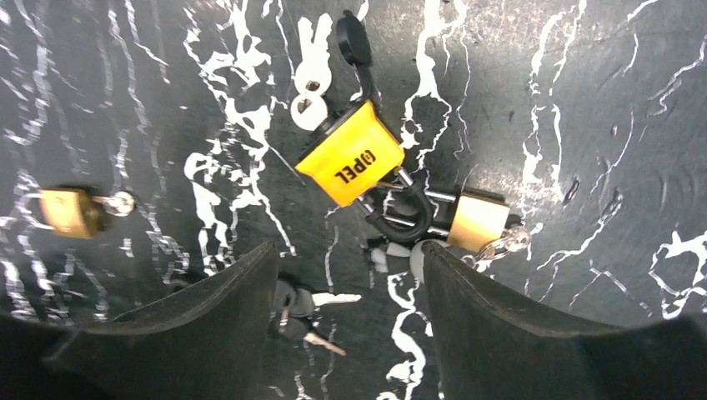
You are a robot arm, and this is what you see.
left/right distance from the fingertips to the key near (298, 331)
0.038 m to the left

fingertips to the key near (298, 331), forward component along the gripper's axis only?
0.015 m

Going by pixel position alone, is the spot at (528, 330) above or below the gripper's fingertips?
below

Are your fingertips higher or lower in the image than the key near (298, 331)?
higher

